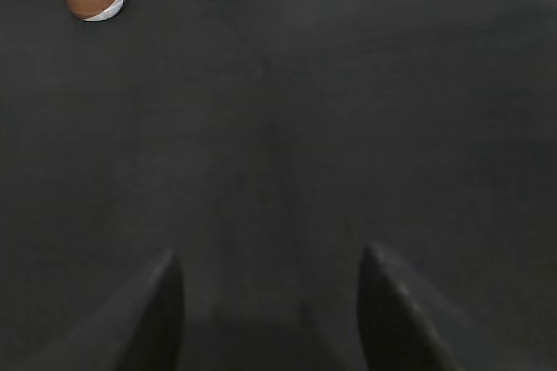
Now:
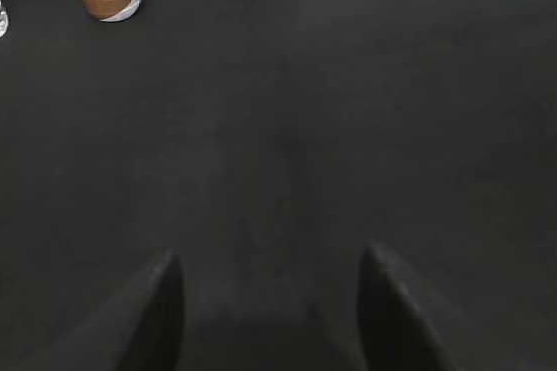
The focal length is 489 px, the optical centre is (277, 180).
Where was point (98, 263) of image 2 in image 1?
[85, 266]
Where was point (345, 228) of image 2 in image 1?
[335, 228]
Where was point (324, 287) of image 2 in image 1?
[315, 287]
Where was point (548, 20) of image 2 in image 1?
[530, 21]
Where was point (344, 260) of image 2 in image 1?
[334, 260]
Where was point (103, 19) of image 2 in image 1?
[86, 18]
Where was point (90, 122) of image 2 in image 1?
[75, 123]
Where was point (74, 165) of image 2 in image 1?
[59, 167]
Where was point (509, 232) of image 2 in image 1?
[496, 230]
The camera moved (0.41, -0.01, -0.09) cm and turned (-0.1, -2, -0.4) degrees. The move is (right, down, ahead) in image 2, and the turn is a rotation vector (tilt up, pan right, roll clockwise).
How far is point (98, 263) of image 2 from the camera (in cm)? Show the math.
Match in image 1: (85, 266)
Lens distortion: small
With the camera's turn undone = (85, 266) rotated by (0.1, 2, 0.4) degrees = (104, 263)
Parallax in x = 104 - 98 = 6 px, too small to triangulate
Depth by eye ≈ 29.6 cm
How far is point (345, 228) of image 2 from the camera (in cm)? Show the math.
Match in image 1: (335, 228)
Lens distortion: small
With the camera's turn undone = (335, 228) rotated by (0.1, 2, 0.4) degrees = (352, 228)
Parallax in x = 352 - 345 = 7 px, too small to triangulate
Depth by eye ≈ 29.5 cm
